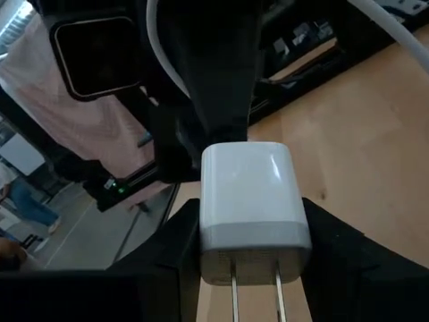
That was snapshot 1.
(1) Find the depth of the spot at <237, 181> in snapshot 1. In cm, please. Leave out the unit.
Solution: 9
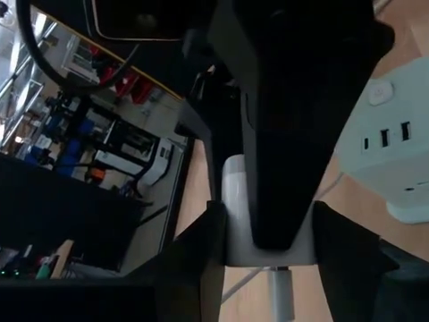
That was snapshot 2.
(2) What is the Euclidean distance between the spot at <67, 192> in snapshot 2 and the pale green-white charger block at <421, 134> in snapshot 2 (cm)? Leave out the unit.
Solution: 352
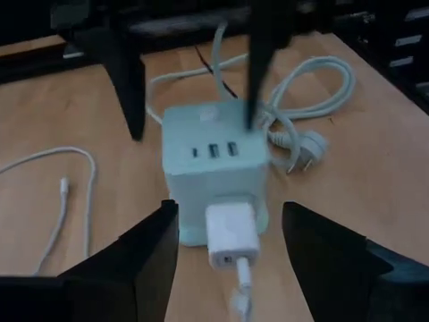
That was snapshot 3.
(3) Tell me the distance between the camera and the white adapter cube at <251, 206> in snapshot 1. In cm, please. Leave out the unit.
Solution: 8
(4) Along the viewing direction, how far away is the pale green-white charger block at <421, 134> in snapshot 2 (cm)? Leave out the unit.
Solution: 14
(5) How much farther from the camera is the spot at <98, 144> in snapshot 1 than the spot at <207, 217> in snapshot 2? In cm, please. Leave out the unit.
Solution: 227
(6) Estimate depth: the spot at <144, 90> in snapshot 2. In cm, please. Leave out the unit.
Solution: 461
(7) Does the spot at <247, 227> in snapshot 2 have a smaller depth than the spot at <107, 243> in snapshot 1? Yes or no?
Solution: Yes
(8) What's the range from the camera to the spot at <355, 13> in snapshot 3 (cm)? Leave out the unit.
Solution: 53
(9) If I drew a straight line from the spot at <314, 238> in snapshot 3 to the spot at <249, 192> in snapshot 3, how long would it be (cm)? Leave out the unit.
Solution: 11
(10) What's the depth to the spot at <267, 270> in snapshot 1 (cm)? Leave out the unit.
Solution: 8
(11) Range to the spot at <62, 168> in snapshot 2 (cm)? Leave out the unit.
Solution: 345
